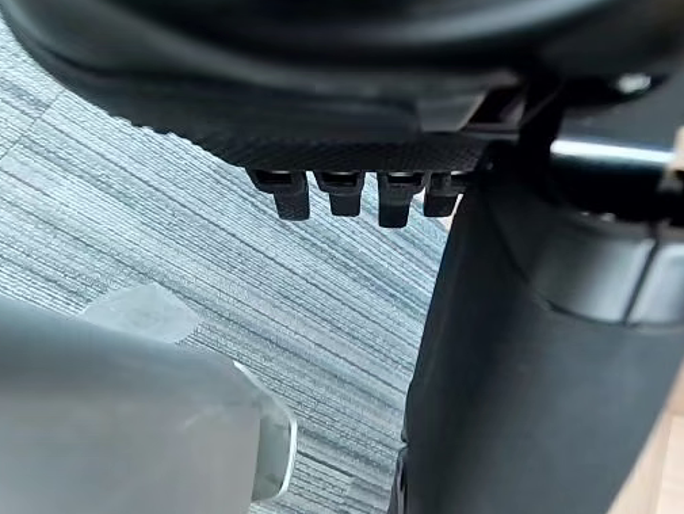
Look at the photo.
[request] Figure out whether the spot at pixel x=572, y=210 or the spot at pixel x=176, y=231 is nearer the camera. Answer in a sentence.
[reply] Between the spot at pixel x=176, y=231 and the spot at pixel x=572, y=210, the one closer to the camera is the spot at pixel x=572, y=210.
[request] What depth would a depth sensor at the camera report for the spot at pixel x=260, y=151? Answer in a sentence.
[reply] The spot at pixel x=260, y=151 has a depth from the camera of 8 cm.
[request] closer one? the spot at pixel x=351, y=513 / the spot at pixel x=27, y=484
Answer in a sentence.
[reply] Looking at the spot at pixel x=351, y=513 and the spot at pixel x=27, y=484, the camera sits closer to the spot at pixel x=27, y=484.
